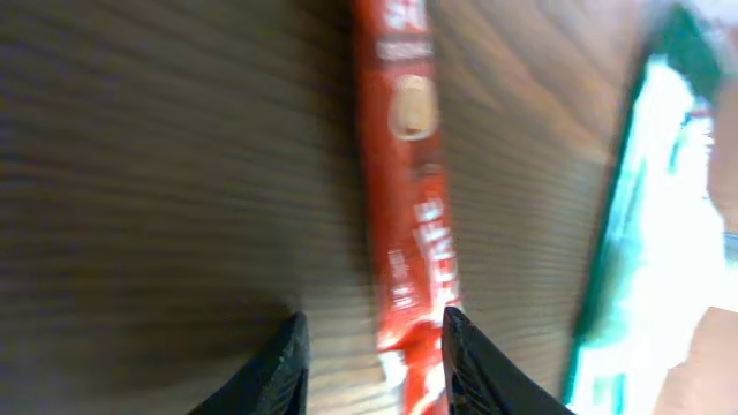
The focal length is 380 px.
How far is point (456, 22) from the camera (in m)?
0.120
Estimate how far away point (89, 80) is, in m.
0.063
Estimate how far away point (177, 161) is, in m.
0.074
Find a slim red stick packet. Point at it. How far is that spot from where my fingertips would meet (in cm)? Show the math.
Where the fingertips would meet: pixel (364, 343), depth ≈ 9.5 cm
Slim red stick packet: pixel (403, 173), depth ≈ 9.3 cm
Forward = object depth - fingertip depth = 9.3 - 9.5 = -0.2 cm
Right of the fingertips ≈ 1.0 cm
Down from the fingertips ≈ -4.3 cm
Distance = √(forward² + right² + down²) = √((-0.2)² + 1.0² + (-4.3)²) = 4.4 cm
